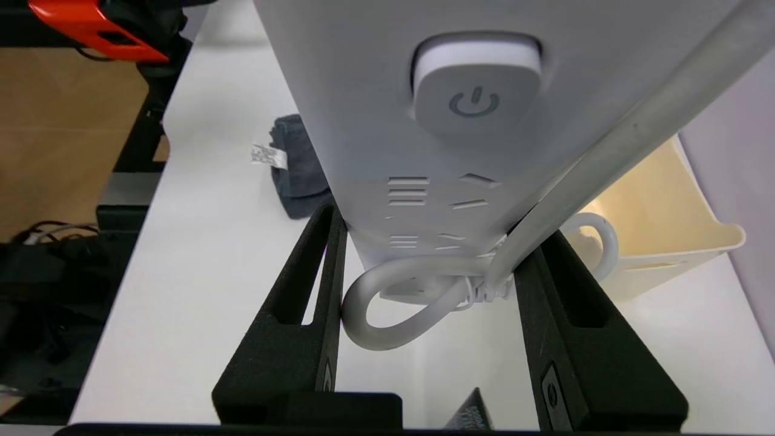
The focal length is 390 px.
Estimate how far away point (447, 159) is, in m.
0.079
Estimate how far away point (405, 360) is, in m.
0.334
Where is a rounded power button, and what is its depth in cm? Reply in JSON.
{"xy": [477, 70], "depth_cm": 5.4}
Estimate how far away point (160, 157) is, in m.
0.569
